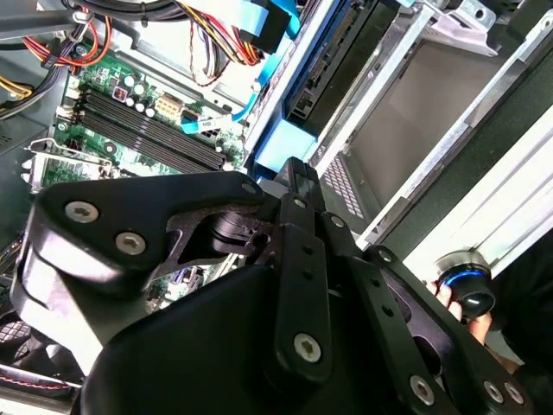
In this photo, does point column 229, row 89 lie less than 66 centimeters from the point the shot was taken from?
Yep
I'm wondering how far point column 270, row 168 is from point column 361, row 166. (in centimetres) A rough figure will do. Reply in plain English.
They're about 13 centimeters apart.
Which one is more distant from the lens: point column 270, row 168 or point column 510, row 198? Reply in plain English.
My answer is point column 510, row 198.
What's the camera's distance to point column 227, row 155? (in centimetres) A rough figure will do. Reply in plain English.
Estimated at 32 centimeters.
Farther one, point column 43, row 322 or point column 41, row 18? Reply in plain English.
The farther one is point column 41, row 18.
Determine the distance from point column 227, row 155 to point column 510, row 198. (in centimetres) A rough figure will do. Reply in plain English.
Approximately 31 centimeters.
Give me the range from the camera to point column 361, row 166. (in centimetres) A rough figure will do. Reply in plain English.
Maybe 28 centimeters.
